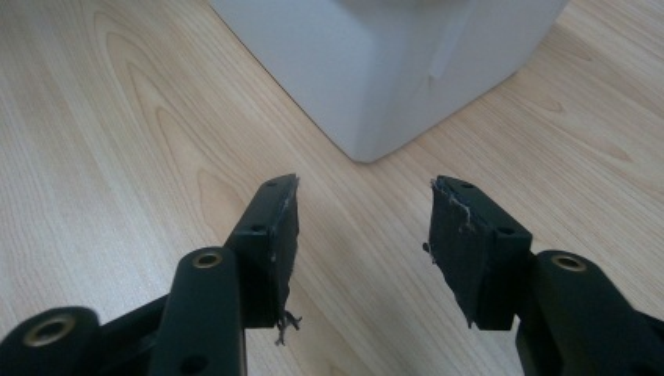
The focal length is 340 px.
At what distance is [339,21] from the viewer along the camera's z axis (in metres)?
0.137

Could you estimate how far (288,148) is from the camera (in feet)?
0.689

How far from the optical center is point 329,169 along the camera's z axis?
20.4 centimetres

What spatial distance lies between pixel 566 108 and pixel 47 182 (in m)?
0.332

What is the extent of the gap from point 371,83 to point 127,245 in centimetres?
14.8

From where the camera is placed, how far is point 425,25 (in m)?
0.122

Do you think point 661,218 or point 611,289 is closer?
point 611,289

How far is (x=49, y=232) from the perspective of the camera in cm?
17.8

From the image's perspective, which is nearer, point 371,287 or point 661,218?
point 371,287

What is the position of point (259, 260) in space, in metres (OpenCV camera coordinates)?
(-0.016, 0.016, 0.075)

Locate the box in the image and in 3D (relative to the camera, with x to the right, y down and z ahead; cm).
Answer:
[368, 71], at (1.5, -4.8, 14.0)

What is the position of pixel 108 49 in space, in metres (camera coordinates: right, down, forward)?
(-0.161, -0.100, 0.244)

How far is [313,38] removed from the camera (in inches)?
6.29

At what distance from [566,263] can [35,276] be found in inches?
8.66

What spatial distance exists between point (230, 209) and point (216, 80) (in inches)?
3.91

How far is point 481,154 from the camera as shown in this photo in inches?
8.41

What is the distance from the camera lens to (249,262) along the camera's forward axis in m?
0.075

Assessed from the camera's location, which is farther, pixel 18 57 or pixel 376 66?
pixel 18 57
